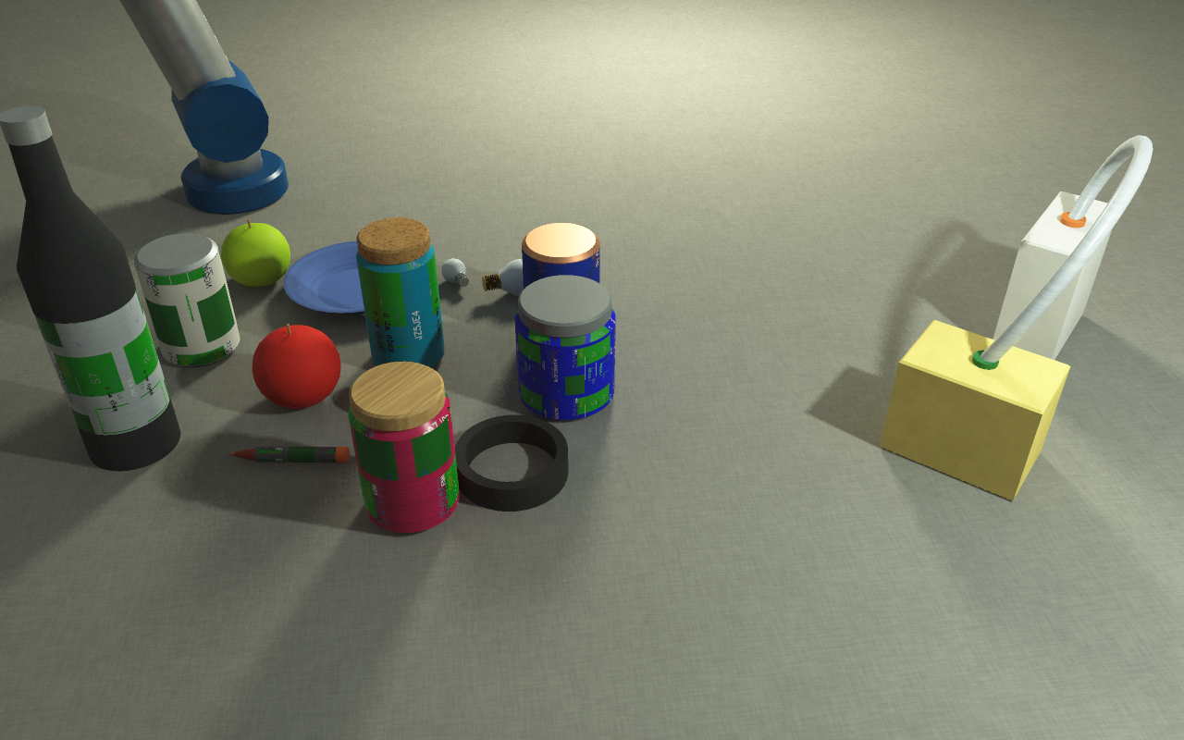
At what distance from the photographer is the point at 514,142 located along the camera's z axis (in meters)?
1.400

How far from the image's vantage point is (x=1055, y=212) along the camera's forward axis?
3.181 feet

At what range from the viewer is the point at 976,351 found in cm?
84.0

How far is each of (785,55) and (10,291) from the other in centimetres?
119.9

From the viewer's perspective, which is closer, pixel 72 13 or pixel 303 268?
pixel 303 268

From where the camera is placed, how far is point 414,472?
75.9cm

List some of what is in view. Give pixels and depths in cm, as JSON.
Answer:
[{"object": "jar", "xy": [565, 347], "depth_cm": 86.0}]

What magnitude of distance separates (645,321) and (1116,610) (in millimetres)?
501

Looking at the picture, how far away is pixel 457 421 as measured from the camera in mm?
914

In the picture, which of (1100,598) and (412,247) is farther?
(412,247)

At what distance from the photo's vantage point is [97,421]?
827mm

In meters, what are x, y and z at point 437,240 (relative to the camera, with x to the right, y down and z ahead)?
(-0.180, -0.151, 1.180)

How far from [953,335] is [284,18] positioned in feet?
4.694

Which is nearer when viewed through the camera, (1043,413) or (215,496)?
(1043,413)

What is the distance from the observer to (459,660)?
0.704 meters

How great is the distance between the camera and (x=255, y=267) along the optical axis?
3.471 ft

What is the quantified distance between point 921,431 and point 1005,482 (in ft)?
0.251

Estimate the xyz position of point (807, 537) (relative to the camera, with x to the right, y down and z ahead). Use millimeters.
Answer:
(169, 132, 799)
